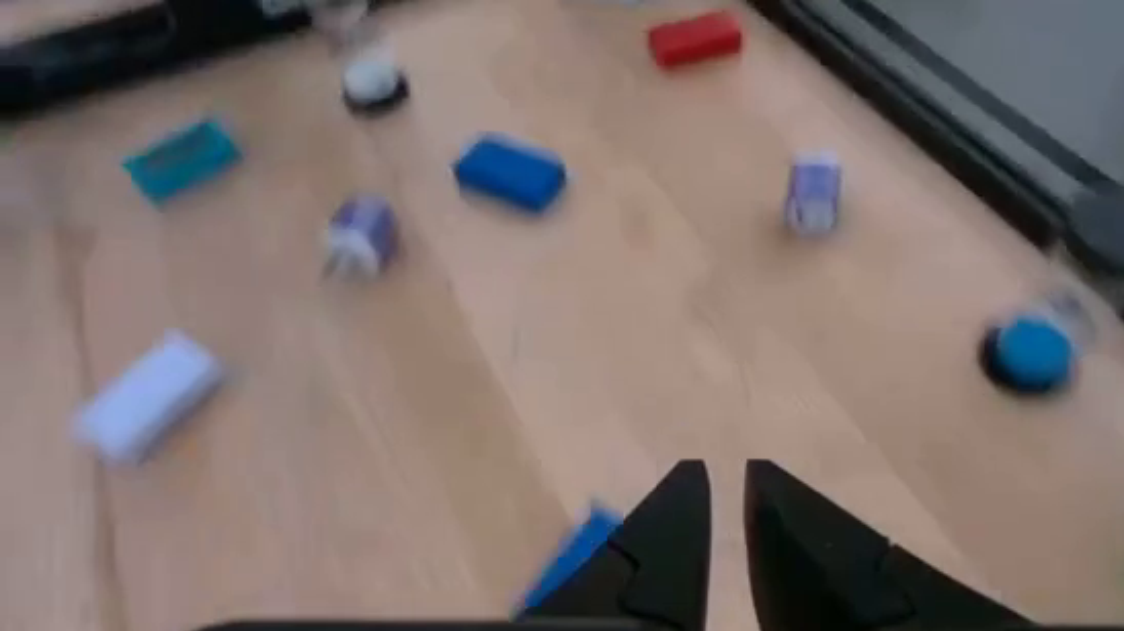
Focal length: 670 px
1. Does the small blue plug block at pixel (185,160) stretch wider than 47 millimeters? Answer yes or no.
no
